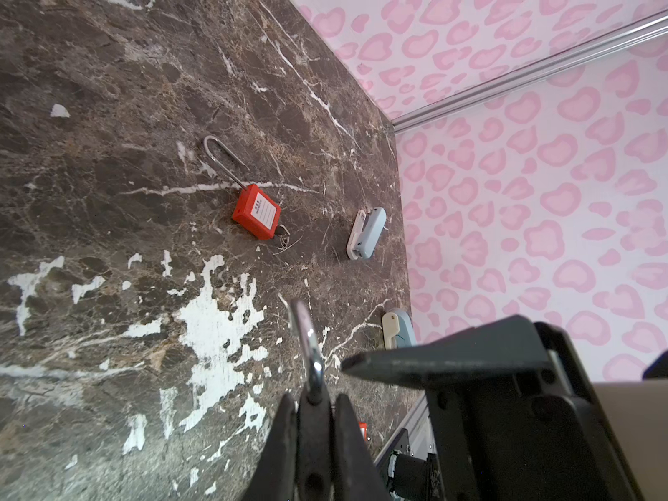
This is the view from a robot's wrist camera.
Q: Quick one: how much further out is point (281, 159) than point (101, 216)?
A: Point (281, 159) is 18.2 centimeters farther back.
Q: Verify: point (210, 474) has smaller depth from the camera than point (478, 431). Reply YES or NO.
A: NO
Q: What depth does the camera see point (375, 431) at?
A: 51.9 centimeters.
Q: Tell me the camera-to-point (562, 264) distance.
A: 70.0 centimeters, roughly.
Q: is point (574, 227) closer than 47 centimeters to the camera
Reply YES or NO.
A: NO
